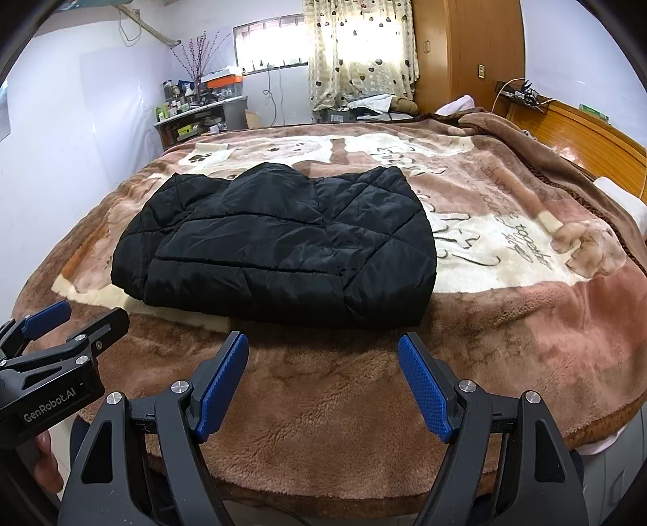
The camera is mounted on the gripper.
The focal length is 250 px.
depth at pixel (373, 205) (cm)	33.2
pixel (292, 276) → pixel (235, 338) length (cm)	18.5
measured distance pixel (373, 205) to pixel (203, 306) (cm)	27.2
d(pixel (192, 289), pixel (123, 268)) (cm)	16.2
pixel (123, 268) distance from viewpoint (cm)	32.2
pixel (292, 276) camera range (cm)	28.9
